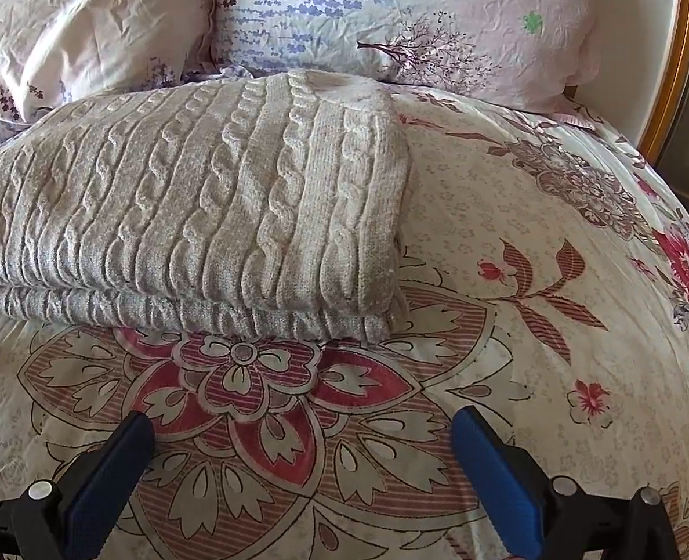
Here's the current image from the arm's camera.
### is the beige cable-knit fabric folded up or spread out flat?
it's folded up.

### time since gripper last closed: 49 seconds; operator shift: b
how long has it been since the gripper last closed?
it's been 49 seconds since the gripper last closed.

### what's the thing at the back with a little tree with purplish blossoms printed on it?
it's a pillow in a printed pillowcase.

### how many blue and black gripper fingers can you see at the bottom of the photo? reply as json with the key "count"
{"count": 2}

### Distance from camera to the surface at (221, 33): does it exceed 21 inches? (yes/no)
no

